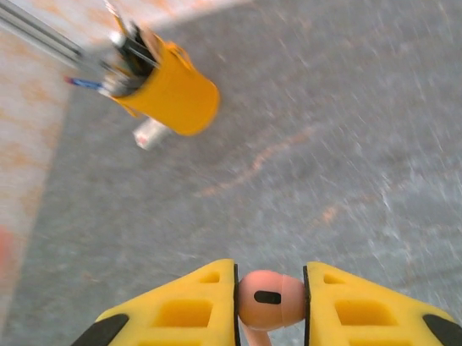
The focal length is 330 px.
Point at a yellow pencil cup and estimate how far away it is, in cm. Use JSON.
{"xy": [178, 96], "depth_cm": 41.7}
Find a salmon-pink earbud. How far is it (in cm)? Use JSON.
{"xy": [272, 296], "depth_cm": 8.3}
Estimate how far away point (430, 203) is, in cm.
31.6
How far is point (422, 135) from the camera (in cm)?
33.9
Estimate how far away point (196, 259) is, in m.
0.410
